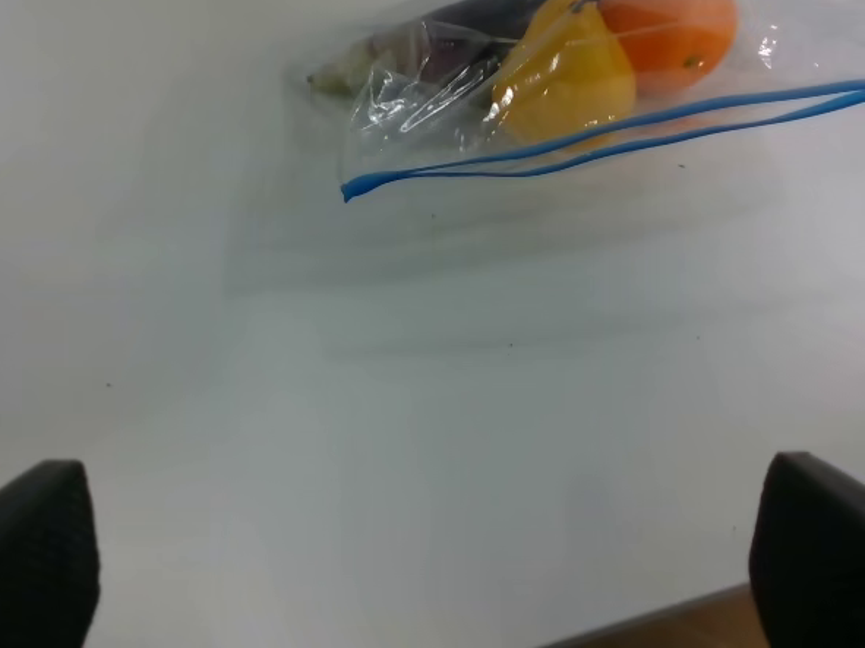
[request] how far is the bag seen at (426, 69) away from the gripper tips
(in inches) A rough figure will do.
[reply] 17in
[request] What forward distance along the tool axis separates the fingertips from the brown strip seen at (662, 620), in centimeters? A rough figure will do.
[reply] 16cm
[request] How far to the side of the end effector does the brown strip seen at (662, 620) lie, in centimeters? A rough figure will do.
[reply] right 9cm
